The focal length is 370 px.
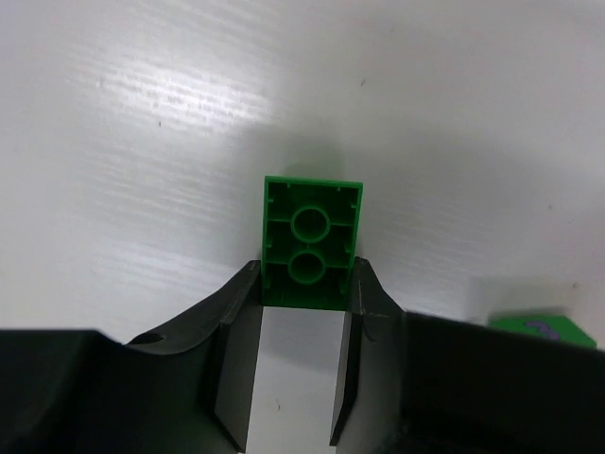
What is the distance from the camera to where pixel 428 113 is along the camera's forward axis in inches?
5.19

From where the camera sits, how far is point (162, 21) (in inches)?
4.80

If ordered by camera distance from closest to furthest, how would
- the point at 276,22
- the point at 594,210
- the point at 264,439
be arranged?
the point at 276,22 → the point at 594,210 → the point at 264,439

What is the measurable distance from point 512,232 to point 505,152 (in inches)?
1.29

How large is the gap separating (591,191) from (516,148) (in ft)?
0.118

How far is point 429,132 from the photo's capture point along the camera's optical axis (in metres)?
0.134

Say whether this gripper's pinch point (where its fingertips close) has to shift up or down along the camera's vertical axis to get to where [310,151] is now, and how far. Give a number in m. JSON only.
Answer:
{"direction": "up", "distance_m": 0.046}

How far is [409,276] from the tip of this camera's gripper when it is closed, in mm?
51

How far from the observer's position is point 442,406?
1.20 inches

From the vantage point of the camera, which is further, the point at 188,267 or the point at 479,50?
the point at 188,267

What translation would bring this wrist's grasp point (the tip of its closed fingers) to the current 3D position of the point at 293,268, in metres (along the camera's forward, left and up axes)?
(-0.016, -0.003, 0.003)

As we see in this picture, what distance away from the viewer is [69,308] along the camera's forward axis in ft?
0.532

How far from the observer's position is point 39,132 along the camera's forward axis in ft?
0.443

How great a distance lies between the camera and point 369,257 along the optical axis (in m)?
0.152

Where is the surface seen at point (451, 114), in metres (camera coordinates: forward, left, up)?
(0.132, -0.053, 0.041)

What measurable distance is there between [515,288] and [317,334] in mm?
88

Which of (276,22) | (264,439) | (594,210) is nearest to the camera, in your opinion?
(276,22)

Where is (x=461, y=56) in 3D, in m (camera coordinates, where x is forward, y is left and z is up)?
(0.125, -0.054, 0.059)

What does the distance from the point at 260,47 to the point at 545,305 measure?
15.6 cm

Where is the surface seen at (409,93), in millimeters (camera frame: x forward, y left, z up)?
(129, -38, 48)

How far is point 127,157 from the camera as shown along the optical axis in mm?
138

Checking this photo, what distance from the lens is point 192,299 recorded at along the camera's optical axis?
160 mm

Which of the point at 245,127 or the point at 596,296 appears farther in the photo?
the point at 596,296

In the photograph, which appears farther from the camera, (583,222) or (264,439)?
(264,439)

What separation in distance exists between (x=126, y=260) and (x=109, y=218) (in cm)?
1.9

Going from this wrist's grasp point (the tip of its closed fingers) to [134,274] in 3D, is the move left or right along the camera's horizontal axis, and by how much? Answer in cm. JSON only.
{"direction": "left", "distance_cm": 6.5}

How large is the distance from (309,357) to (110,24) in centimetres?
15.2
